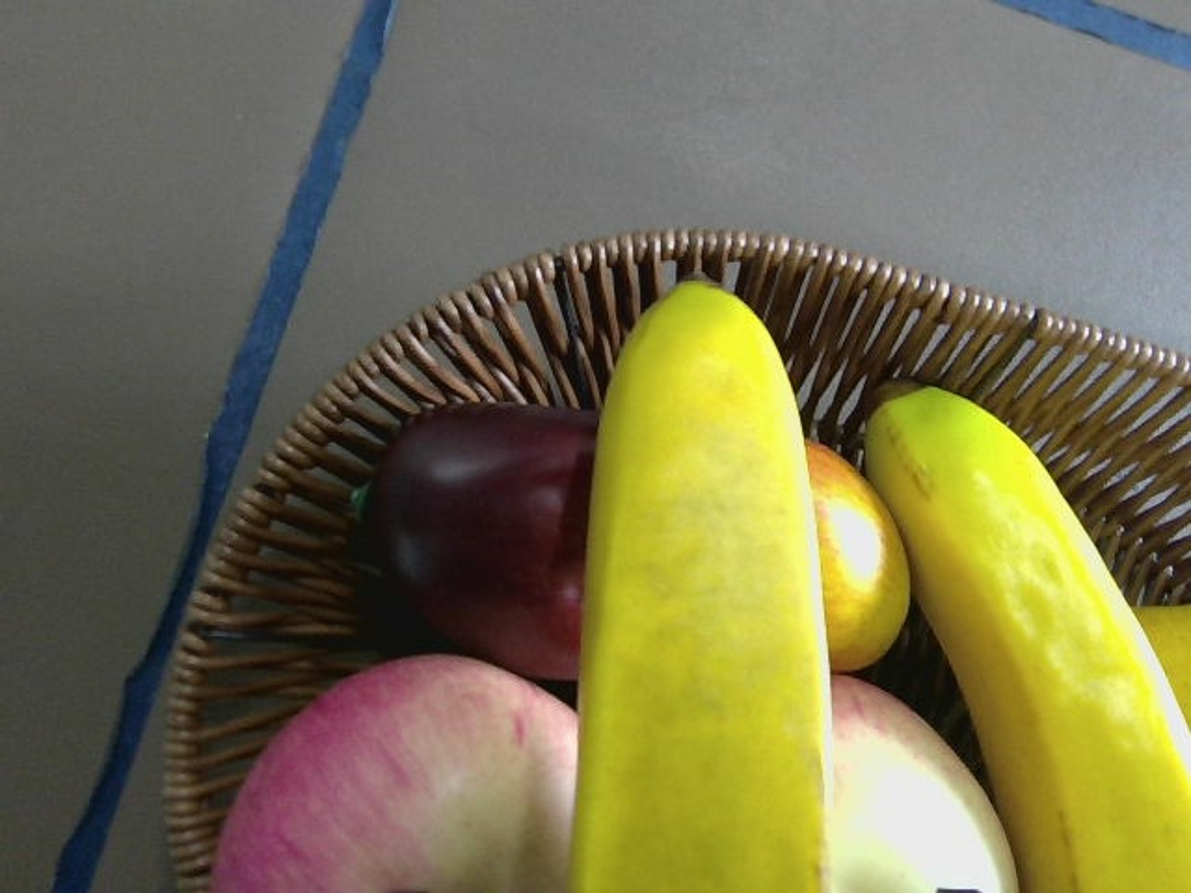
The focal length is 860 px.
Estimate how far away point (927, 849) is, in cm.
15.2
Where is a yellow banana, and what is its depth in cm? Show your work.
Location: (1082, 730)
Edge pixels: (955, 670), (1126, 607)
Size in the image = √((1126 - 955)² + (670 - 607)²) = 182 px
Physical size ≈ 3.4 cm
Depth = focal length · physical size / size in the image = 860 · 3.4 / 182 = 16.1 cm
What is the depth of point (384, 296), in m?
0.233
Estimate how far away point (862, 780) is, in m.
0.158
